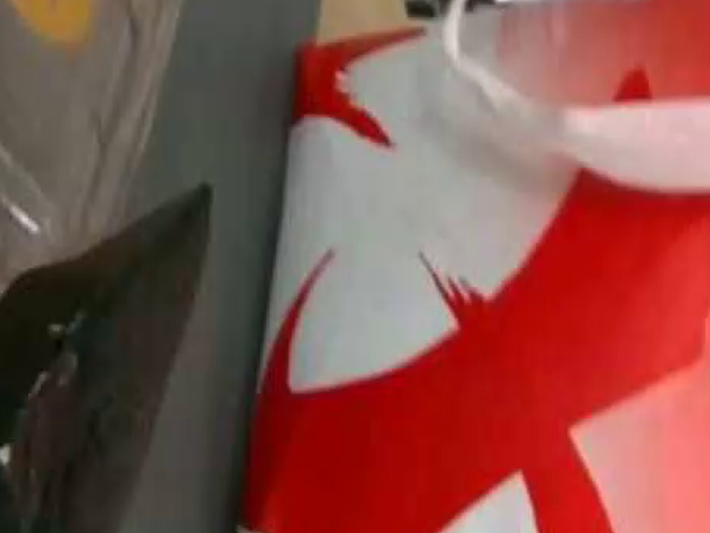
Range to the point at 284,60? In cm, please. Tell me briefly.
It's about 43.6 centimeters away.
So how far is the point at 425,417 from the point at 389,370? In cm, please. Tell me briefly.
Just about 2.1 centimeters.
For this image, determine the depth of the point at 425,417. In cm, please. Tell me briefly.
The point at 425,417 sits about 27.9 centimeters away.
